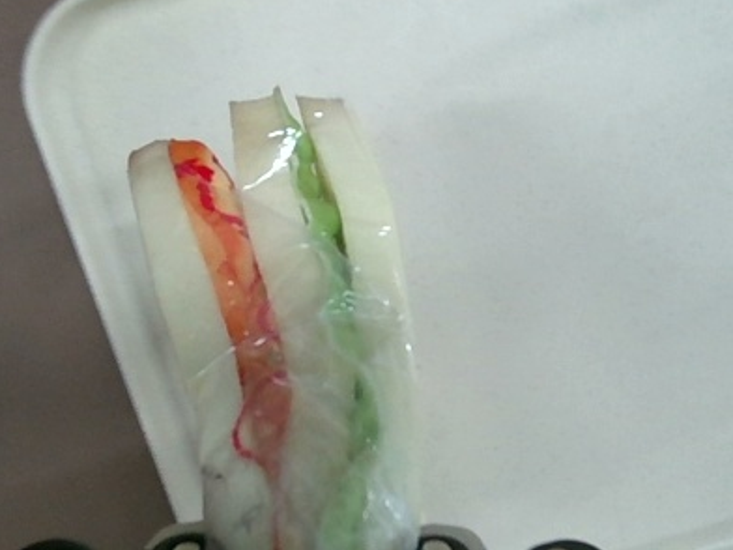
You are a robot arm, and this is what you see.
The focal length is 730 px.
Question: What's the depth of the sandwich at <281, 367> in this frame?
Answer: 0.132 meters

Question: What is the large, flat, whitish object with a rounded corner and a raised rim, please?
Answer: It looks like a tray.

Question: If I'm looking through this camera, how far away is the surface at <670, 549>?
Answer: 0.277 meters

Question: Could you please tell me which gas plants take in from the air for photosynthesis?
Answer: Plants take in carbon dioxide for photosynthesis.

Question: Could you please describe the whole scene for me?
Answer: A sandwich in clear wrapping, with orange-red and green fillings between pale slices, is at the bottom edge of the view between parts of the gripper. Behind it is a whitish tray with a rounded corner, and a brownish surface shows on the left.

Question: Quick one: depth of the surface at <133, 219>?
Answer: 0.249 meters

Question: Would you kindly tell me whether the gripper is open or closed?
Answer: The gripper looks open, with its parts spread to either side of the wrapped item.

